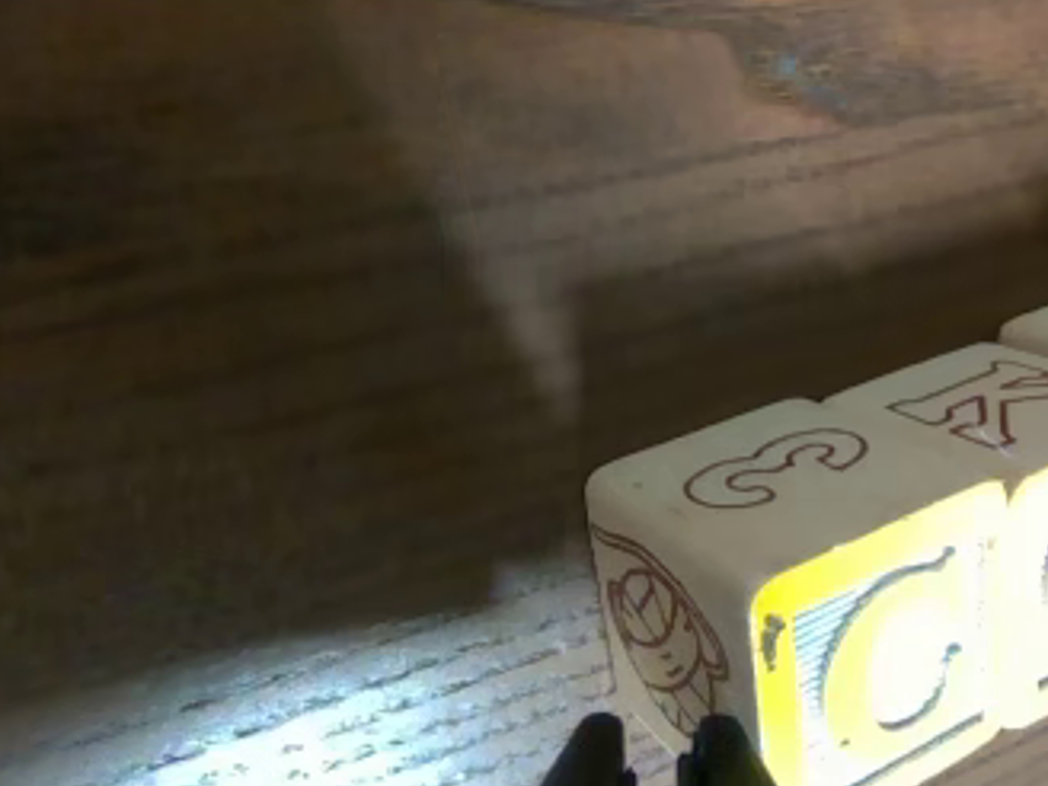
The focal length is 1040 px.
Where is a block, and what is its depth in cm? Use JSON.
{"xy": [793, 535], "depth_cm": 9.1}
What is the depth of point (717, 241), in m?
0.110
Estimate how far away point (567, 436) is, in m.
0.106
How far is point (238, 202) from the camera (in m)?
0.085
